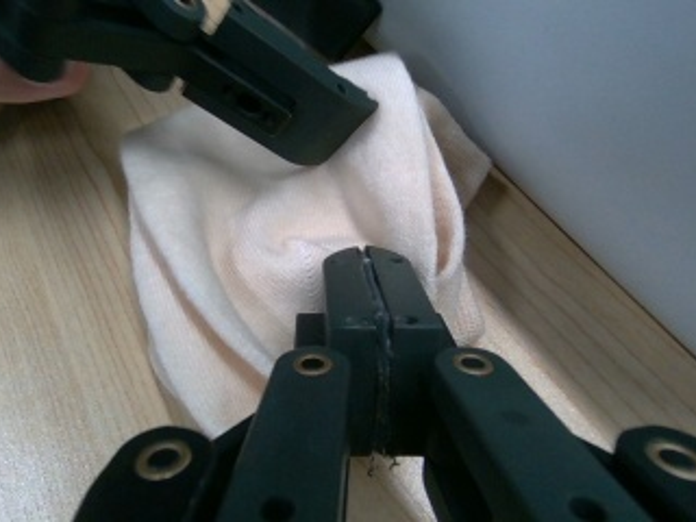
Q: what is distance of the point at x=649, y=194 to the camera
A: Approx. 10.0 cm
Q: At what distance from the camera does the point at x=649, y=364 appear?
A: Approx. 11.5 cm
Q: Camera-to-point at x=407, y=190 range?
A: Approx. 9.9 cm
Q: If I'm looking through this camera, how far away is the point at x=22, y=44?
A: Approx. 7.7 cm
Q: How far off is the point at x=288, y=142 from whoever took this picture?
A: Approx. 10.0 cm
